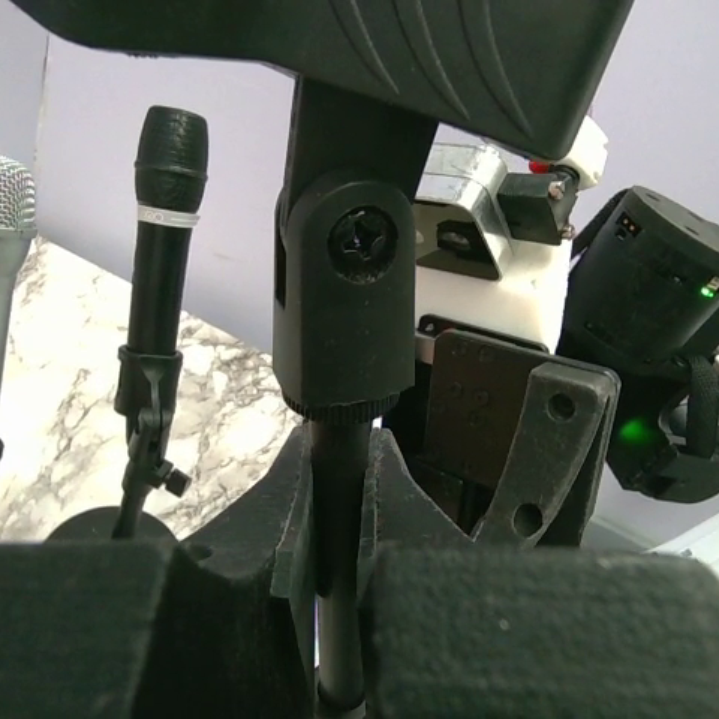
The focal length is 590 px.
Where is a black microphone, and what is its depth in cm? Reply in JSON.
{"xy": [174, 143], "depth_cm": 36.4}
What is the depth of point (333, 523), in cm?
10.6
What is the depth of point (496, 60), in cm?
7.7
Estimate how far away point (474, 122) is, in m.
0.081
